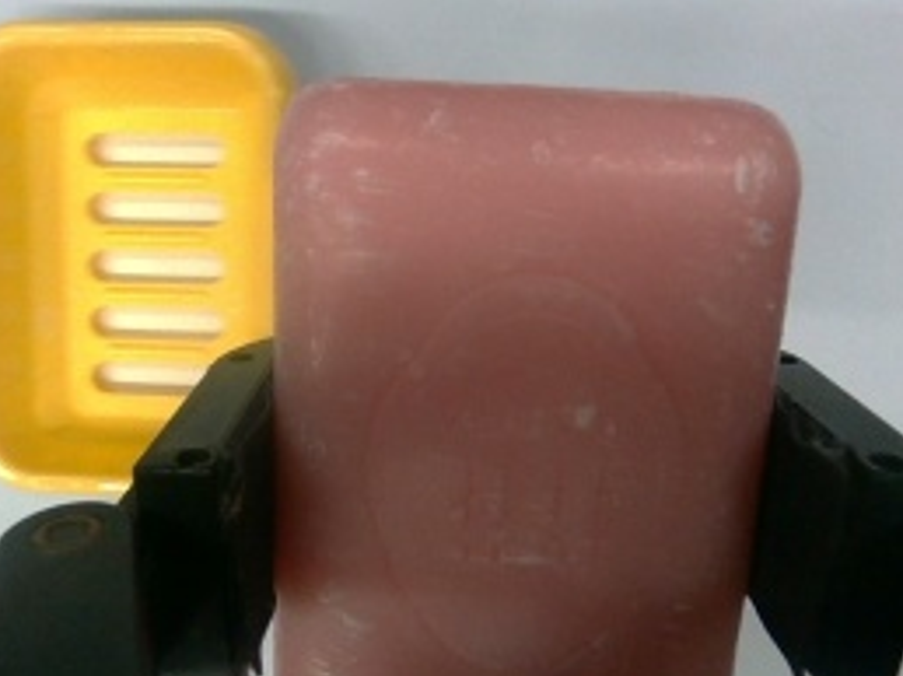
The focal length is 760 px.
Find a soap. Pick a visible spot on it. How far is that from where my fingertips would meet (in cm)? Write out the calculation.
Where the fingertips would meet: at (485, 404), depth ≈ 11.2 cm
Soap: at (537, 232), depth ≈ 7.3 cm
Ahead = object depth - fingertip depth = 7.3 - 11.2 = -3.9 cm
Right of the fingertips ≈ 0.2 cm
Down from the fingertips ≈ -1.9 cm
Straight-line distance = √(ahead² + right² + down²) = √((-3.9)² + 0.2² + (-1.9)²) = 4.3 cm
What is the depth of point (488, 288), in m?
0.074
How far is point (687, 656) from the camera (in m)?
0.081
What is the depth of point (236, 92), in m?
0.218
